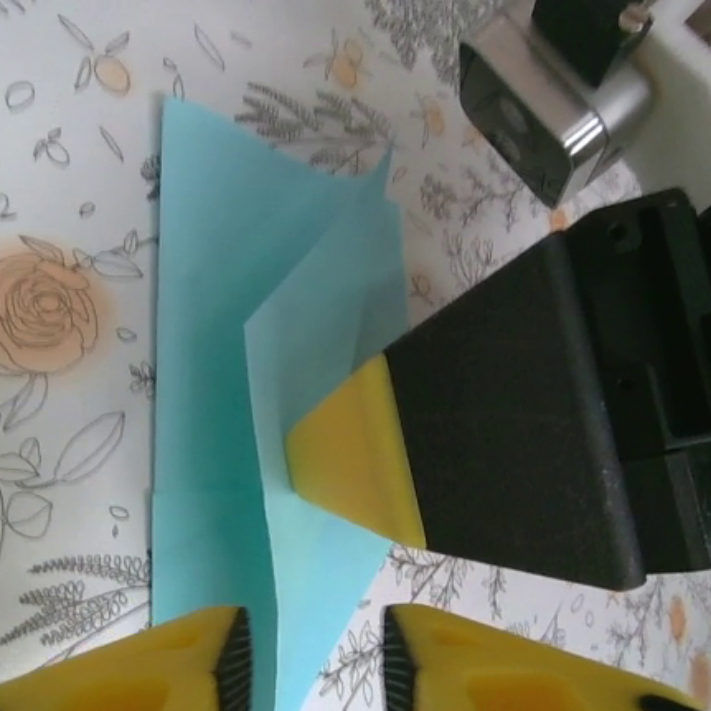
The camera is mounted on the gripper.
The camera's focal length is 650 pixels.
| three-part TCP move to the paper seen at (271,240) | Left 1.2 cm; up 3.2 cm; forward 11.4 cm |
